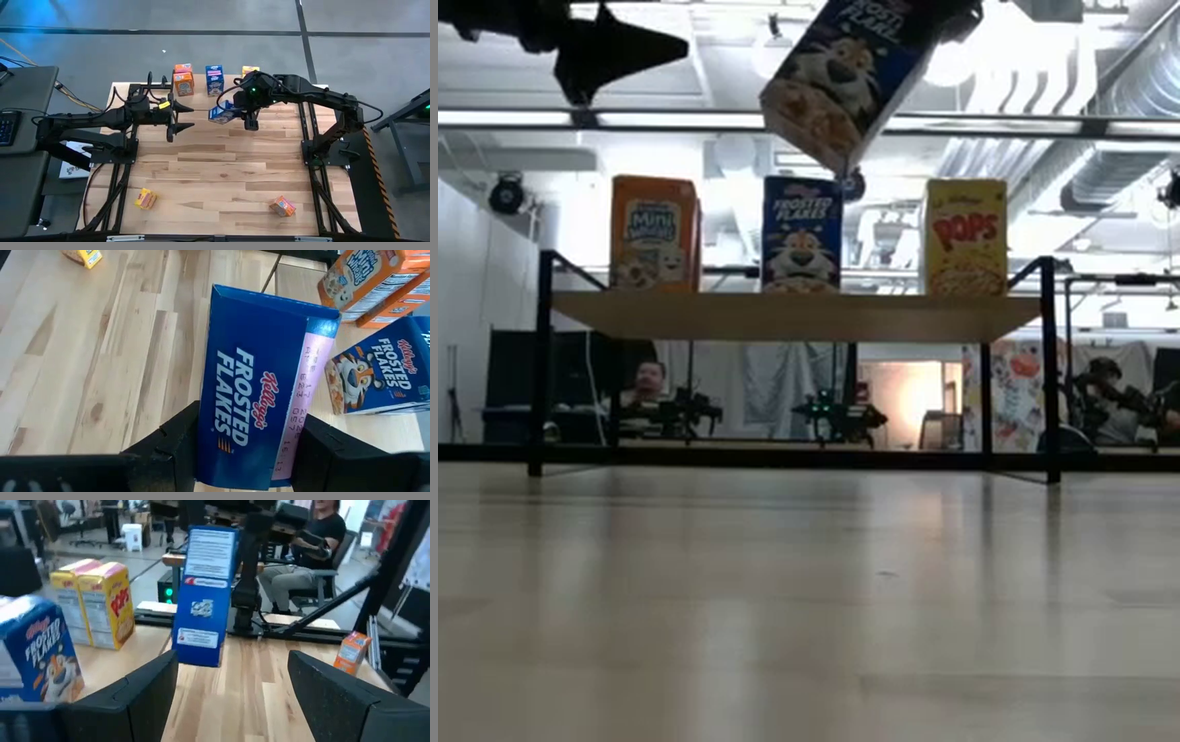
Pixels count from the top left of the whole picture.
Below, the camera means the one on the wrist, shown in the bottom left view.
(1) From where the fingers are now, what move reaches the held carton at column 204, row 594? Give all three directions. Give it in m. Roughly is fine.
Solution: left 0.02 meters, up 0.02 meters and forward 0.08 meters
